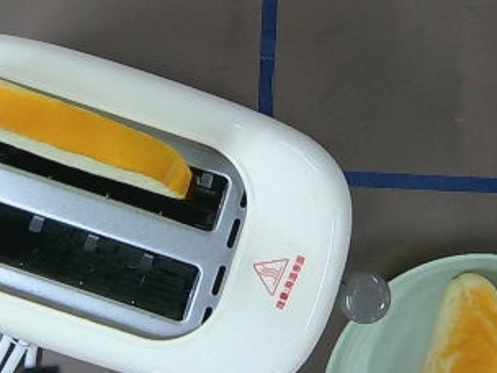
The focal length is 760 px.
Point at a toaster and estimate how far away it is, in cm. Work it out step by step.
Location: (205, 292)
Edges: (58, 350), (150, 74)
Size in the image = √((150 − 58)² + (350 − 74)²) = 291 px
Actual size ≈ 13.0 cm
Distance from the camera = focal length × actual size / size in the image = 760 × 13.0 / 291 = 34.0 cm
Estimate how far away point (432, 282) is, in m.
0.491
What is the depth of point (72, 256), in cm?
37.3
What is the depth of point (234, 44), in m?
0.499
